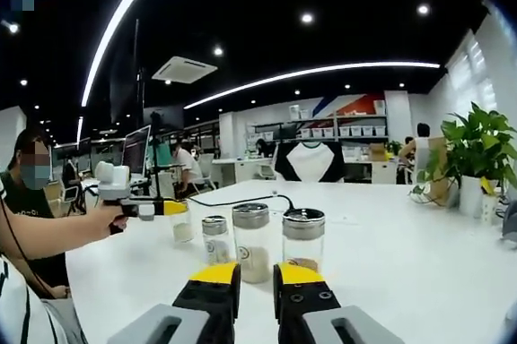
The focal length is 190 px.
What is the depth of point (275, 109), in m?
5.517
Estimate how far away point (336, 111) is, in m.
4.720
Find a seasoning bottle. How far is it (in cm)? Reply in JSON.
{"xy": [303, 224], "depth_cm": 20.4}
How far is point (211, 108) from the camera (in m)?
5.602
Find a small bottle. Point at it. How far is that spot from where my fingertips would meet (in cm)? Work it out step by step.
Where the fingertips would meet: at (272, 256), depth ≈ 12.8 cm
Small bottle: at (249, 215), depth ≈ 25.6 cm
Forward = object depth - fingertip depth = 25.6 - 12.8 = 12.8 cm
Right of the fingertips ≈ -2.0 cm
Down from the fingertips ≈ -0.6 cm
Straight-line distance = sqrt(forward^2 + right^2 + down^2) = sqrt(12.8^2 + (-2.0)^2 + (-0.6)^2) = 13.0 cm
